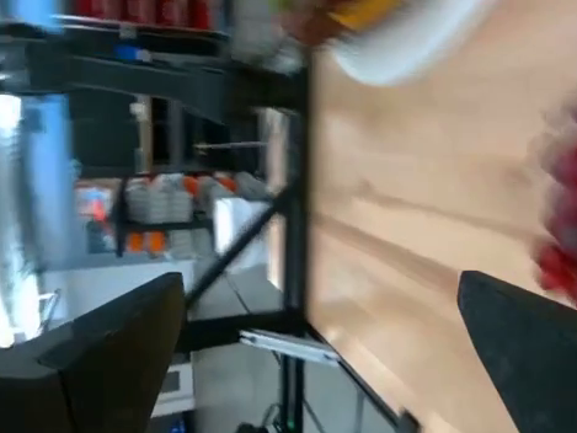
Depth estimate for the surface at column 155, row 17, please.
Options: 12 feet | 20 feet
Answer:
12 feet
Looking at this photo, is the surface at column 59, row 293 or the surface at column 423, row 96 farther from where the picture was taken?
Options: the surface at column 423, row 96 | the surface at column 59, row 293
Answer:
the surface at column 59, row 293
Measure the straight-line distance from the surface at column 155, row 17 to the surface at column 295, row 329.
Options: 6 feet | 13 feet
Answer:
13 feet
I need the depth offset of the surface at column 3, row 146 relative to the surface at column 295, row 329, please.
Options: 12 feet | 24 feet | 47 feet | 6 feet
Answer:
12 feet
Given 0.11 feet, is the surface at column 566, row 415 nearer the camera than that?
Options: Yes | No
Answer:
No
